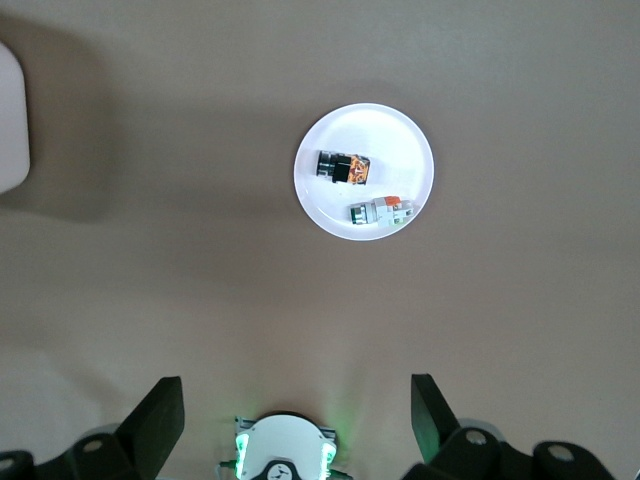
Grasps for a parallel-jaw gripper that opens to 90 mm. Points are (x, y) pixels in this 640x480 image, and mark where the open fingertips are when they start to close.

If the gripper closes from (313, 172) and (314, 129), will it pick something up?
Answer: No

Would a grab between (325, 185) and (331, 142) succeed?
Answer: Yes

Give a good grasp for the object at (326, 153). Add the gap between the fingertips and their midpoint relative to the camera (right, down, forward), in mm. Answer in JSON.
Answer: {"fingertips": [[339, 187], [345, 145]], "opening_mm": 57, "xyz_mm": [27, -101, 519]}

